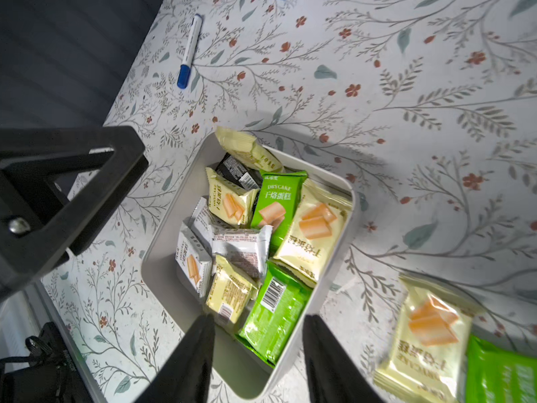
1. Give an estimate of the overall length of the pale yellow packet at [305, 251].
About 0.073 metres, I think.
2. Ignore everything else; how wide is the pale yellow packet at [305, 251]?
Close to 0.042 metres.
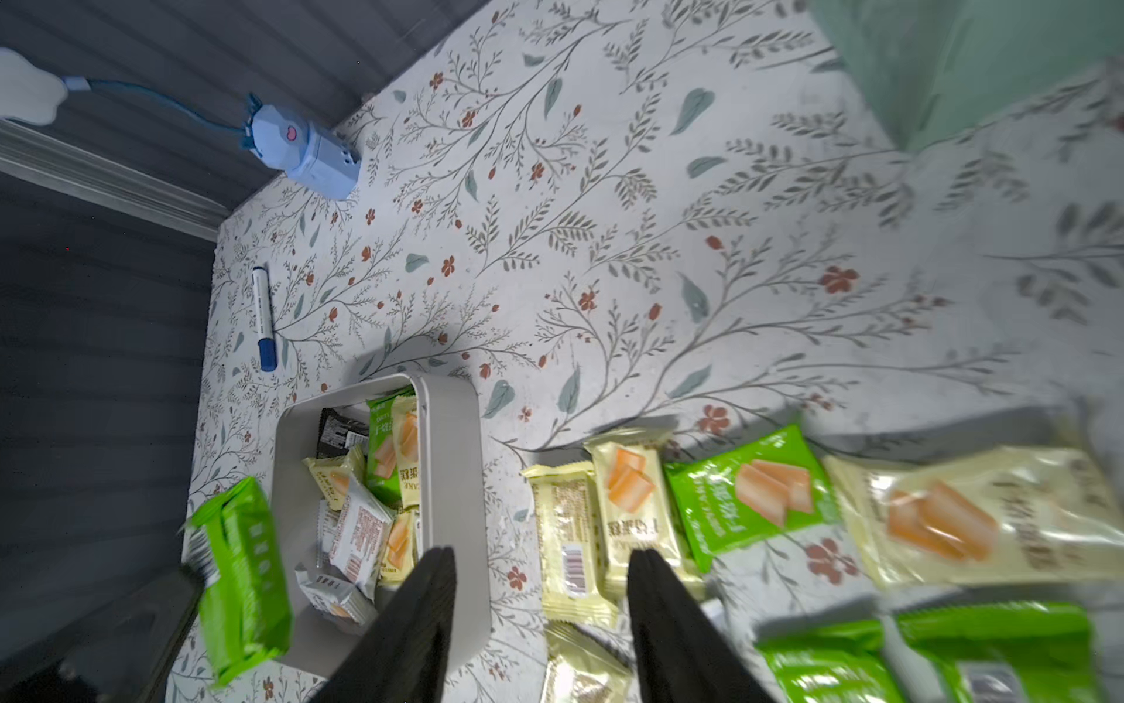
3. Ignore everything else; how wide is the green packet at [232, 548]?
Close to 0.037 metres.
